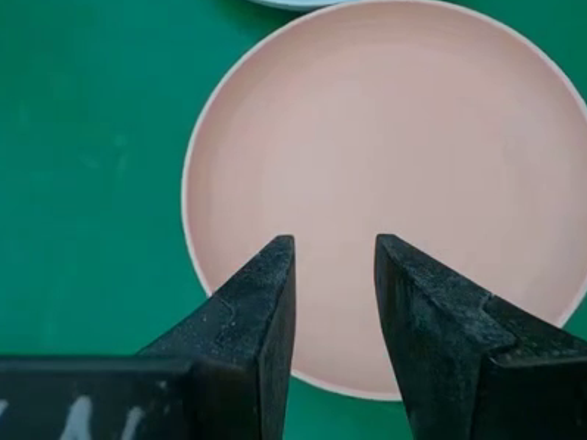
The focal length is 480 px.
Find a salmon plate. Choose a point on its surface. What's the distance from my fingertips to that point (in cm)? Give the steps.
Where the fingertips would meet: pixel (336, 263), depth ≈ 11.0 cm
Salmon plate: pixel (399, 190), depth ≈ 24.7 cm
Forward = object depth − fingertip depth = 24.7 − 11.0 = 13.7 cm
Right of the fingertips ≈ 4.5 cm
Down from the fingertips ≈ -1.4 cm
Total distance = √(forward² + right² + down²) = √(13.7² + 4.5² + (-1.4)²) = 14.5 cm
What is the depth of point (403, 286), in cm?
8.5
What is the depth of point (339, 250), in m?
0.241
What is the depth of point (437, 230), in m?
0.237
